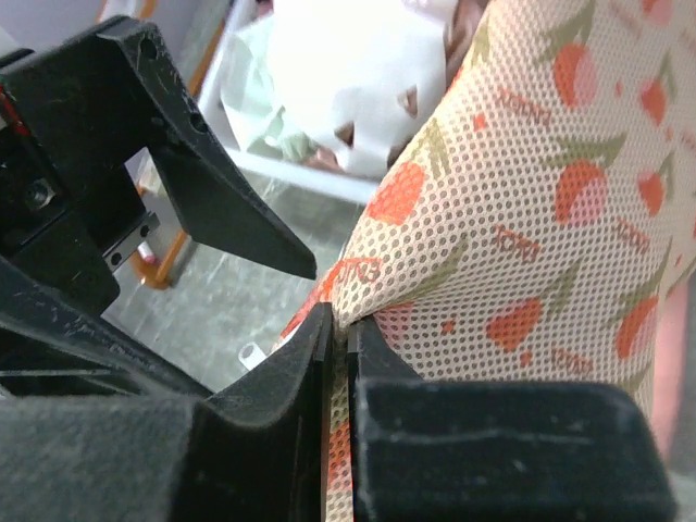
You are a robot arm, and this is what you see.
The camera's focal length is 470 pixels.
- Measure the spot at (x=485, y=165) to the spot at (x=123, y=239), straight line. Report lengths in inches.
- Approximately 6.5 inches.
- Measure the spot at (x=497, y=446) to the spot at (x=492, y=44), straight line. Report lengths in inches.
- Approximately 6.0 inches.
- Measure the spot at (x=536, y=200) to the spot at (x=467, y=190), straight line. Report lengths in inches.
- Approximately 0.9 inches.
- Guess how far the spot at (x=492, y=44) is from the lens. Report lengths in inches.
- It's 6.0 inches away.
- Which one's nearer, the spot at (x=123, y=239) or the spot at (x=536, y=200)?
- That would be the spot at (x=536, y=200).
- If you measured from the camera, how much farther would the spot at (x=551, y=146) be than the spot at (x=497, y=446)? Report lengths in inches.
- The spot at (x=551, y=146) sits 4.4 inches further back.
